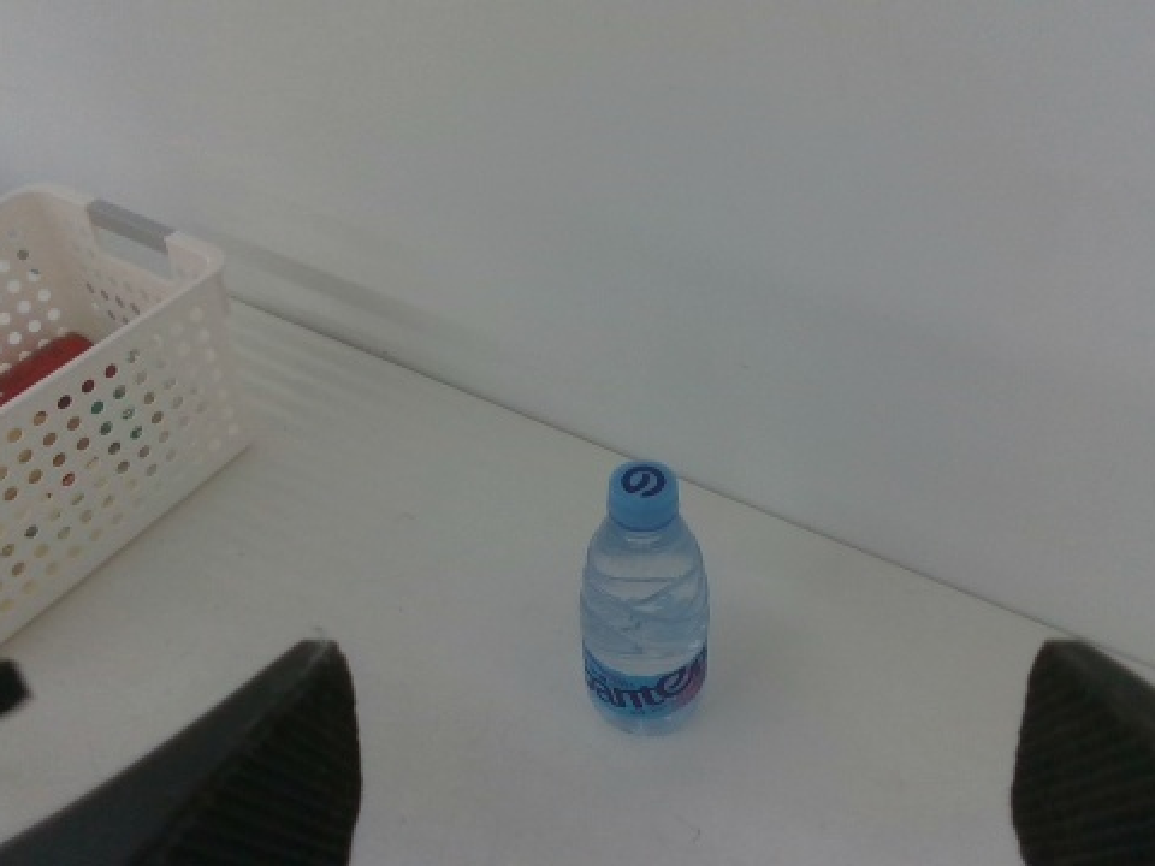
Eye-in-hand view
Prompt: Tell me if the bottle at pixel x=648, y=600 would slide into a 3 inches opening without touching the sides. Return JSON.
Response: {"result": true}

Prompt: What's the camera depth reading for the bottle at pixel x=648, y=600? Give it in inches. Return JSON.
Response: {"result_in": 19.8}

